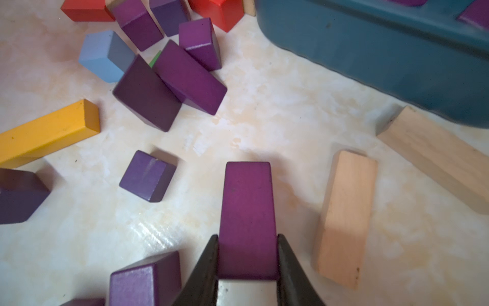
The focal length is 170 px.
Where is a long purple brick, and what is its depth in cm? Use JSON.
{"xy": [248, 260], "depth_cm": 8.0}
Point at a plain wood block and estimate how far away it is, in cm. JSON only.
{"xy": [338, 251], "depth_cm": 10.4}
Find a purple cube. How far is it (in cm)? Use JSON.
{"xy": [197, 38], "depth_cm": 14.4}
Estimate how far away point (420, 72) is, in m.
0.107
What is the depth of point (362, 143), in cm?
13.3
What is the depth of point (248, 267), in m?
0.079
